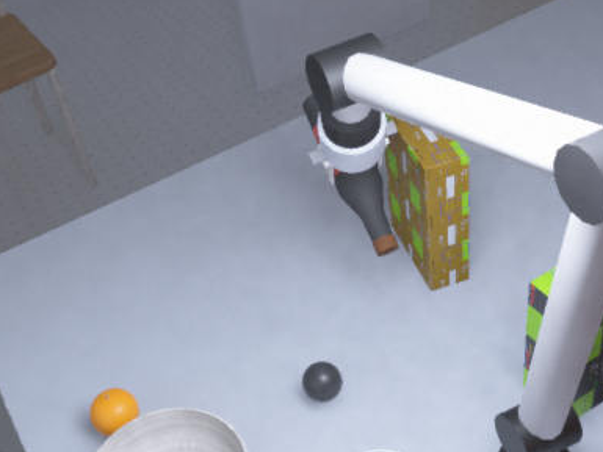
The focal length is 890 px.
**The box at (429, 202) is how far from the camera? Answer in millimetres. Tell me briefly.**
Roughly 1130 millimeters.

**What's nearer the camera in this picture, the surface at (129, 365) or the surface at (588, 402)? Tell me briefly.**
The nearer one is the surface at (588, 402).

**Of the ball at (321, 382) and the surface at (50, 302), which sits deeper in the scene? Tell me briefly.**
Looks like the surface at (50, 302).

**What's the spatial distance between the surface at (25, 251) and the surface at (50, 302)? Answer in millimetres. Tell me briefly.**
About 140 millimeters.

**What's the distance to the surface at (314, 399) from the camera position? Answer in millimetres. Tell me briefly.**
I'd estimate 1100 millimeters.

